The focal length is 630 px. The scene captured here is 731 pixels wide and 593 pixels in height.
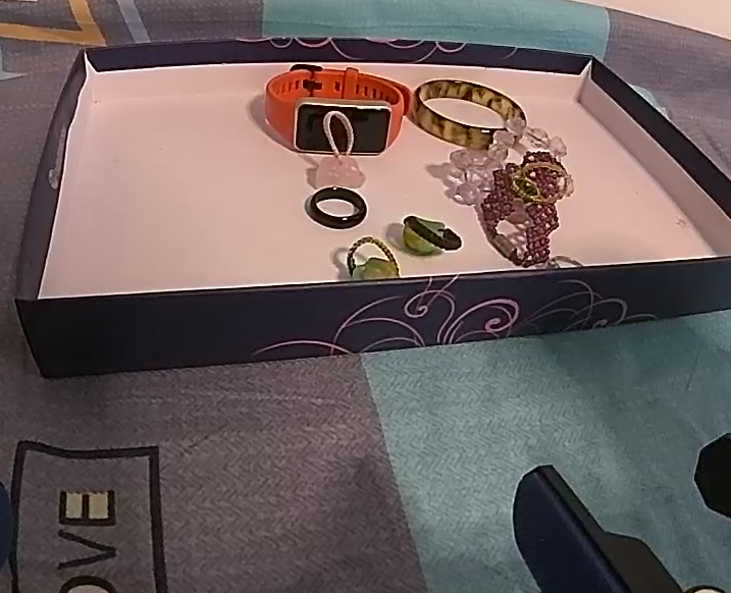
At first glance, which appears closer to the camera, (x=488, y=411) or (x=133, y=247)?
(x=488, y=411)

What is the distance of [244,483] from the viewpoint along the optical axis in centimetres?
15.7

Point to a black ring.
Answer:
[340, 209]

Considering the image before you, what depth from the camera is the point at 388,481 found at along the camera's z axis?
0.539ft

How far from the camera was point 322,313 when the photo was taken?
176 millimetres

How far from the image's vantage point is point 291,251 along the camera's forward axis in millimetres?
223

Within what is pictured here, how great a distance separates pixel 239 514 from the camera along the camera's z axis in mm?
150

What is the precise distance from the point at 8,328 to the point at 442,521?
145 mm

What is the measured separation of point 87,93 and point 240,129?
8.1cm

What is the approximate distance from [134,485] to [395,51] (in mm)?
262

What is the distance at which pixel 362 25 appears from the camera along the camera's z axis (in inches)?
14.74

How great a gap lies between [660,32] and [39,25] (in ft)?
1.475

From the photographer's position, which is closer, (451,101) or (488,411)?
(488,411)

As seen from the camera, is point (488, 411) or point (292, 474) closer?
point (292, 474)

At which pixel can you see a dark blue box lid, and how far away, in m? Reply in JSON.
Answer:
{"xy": [399, 326], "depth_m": 0.190}

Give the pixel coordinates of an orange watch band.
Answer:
(284,101)

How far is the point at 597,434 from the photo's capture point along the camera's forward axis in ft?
0.610

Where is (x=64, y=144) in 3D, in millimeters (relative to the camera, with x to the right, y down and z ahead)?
(-119, -62, 225)

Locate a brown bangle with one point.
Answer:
(465, 114)

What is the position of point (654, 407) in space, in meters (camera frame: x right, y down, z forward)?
(0.100, 0.037, 0.197)

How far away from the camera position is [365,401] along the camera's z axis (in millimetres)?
183

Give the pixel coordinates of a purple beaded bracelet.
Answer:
[523,214]
